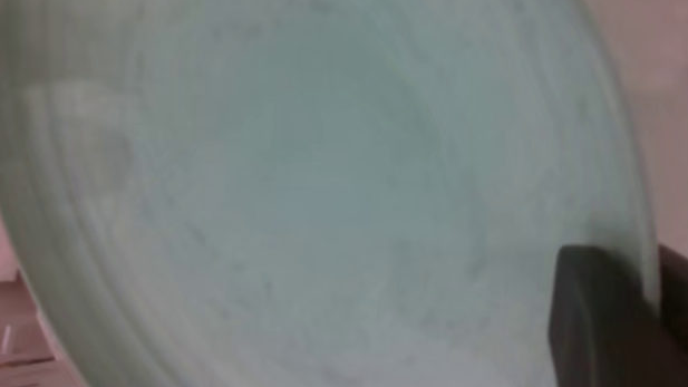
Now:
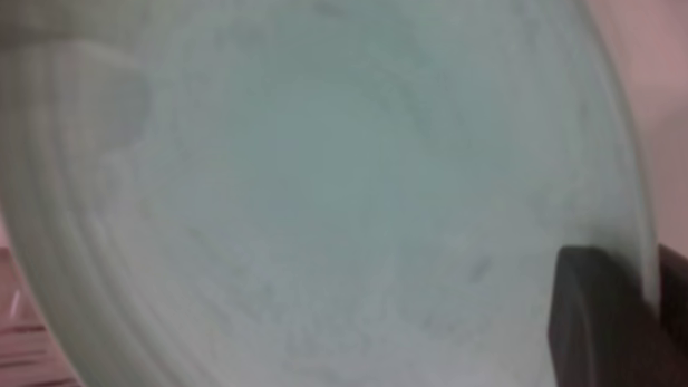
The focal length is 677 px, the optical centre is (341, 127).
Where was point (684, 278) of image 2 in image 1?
on the gripper
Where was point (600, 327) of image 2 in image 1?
on the gripper
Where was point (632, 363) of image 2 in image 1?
on the gripper
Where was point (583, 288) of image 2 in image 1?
on the gripper
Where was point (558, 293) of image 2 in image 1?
on the gripper
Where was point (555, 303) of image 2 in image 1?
on the gripper
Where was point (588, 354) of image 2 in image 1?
on the gripper
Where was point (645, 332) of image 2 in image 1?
on the gripper
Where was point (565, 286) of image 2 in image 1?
on the gripper
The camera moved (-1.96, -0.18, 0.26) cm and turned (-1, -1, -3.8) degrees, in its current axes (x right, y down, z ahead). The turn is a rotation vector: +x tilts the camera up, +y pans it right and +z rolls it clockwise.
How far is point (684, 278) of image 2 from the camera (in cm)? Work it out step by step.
Same point in image 1: it moves with the camera, so can't triangulate
Depth ≈ 11.1 cm
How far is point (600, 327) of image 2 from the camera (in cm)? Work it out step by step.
Same point in image 1: it moves with the camera, so can't triangulate
Depth ≈ 9.6 cm
